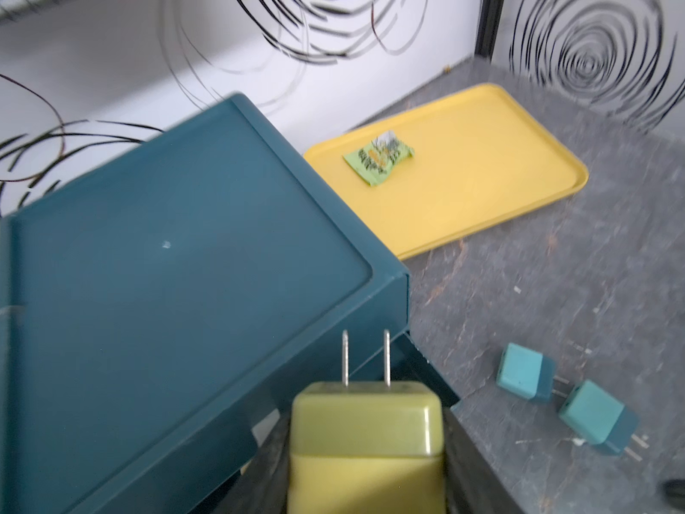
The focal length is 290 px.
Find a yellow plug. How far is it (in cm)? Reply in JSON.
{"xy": [365, 429], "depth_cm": 7.4}
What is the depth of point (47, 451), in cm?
11.6
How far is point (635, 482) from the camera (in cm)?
25.2
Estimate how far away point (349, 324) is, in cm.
13.3
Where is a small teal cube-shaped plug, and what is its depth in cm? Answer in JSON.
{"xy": [525, 370], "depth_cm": 28.3}
